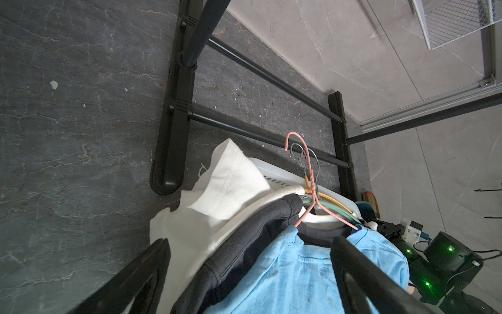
1. How far must I translate sideways so my jaws align with the white garment at pixel (225, 184), in millimeters? Answer in a sentence.
Measured sideways from the fingers, the position of the white garment at pixel (225, 184) is 27 millimetres to the left.
2. fingertips—the black garment at pixel (258, 226) distance, in millimeters? Answer in a sentence.
The Euclidean distance from the gripper fingertips to the black garment at pixel (258, 226) is 90 millimetres.
3. How far forward until the jaws are level with the white garment at pixel (225, 184), in millimeters? Answer in a sentence.
Ignoring sideways offset, the white garment at pixel (225, 184) is ahead of the fingertips along the gripper's pointing direction by 88 millimetres.
